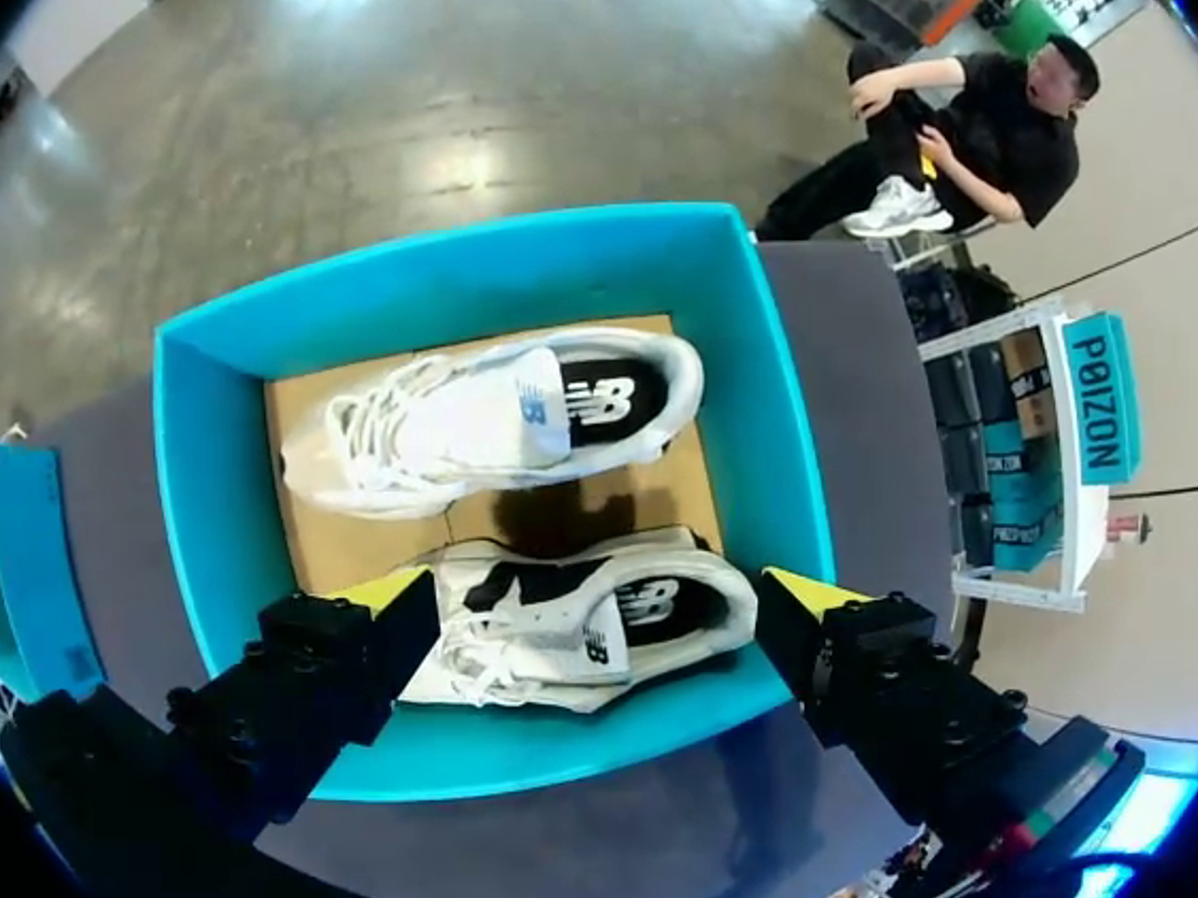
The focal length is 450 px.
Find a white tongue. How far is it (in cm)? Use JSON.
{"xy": [501, 416], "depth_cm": 23.8}
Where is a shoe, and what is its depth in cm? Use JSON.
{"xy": [562, 405], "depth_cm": 23.7}
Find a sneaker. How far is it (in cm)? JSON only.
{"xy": [903, 209], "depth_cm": 77.3}
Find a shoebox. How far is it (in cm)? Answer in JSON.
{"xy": [520, 273], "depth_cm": 26.0}
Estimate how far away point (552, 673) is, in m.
0.22
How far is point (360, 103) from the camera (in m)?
1.17
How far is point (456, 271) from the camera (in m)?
0.24
